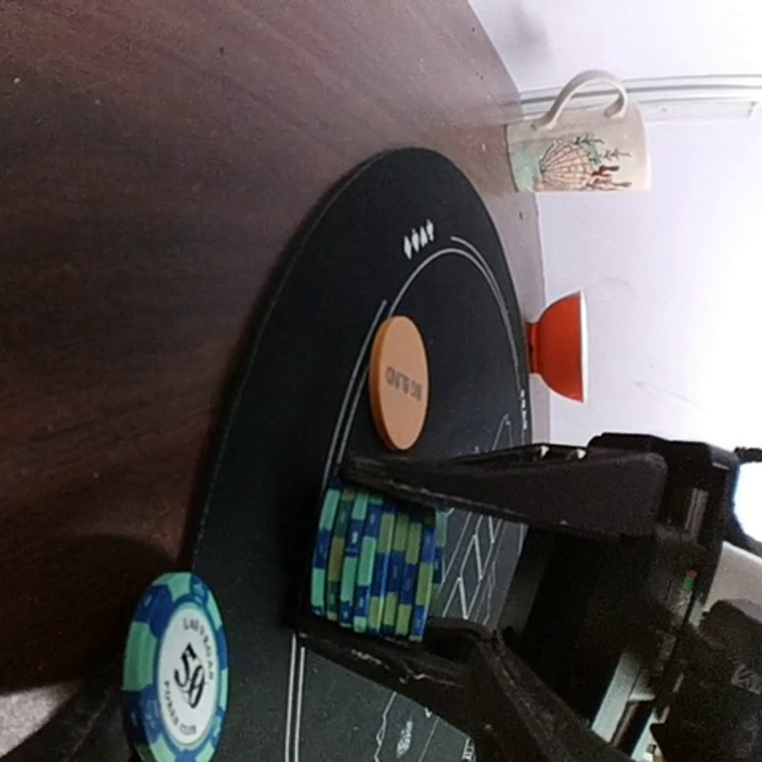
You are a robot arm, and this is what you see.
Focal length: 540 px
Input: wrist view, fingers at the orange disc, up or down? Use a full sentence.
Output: In the camera picture, the jaws need to travel toward the orange disc by going up.
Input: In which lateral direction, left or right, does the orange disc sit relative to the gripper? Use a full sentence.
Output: The orange disc lies to the gripper's right.
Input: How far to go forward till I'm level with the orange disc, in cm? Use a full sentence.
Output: To be level with the orange disc, the gripper must still advance 10.8cm.
